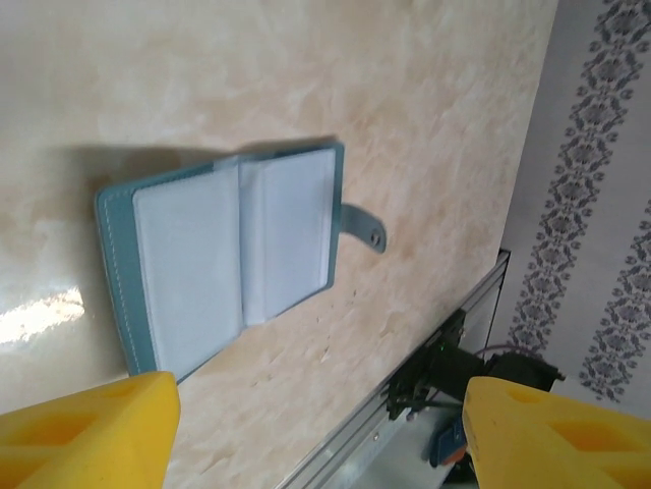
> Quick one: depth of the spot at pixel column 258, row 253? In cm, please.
about 21.9 cm
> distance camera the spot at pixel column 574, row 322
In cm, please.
about 70.9 cm
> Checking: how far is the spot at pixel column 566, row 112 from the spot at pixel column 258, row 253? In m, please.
about 0.607 m
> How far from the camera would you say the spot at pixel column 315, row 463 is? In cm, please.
about 37.3 cm
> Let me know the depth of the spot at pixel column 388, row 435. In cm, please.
about 51.6 cm
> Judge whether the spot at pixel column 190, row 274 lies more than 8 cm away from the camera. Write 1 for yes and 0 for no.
1
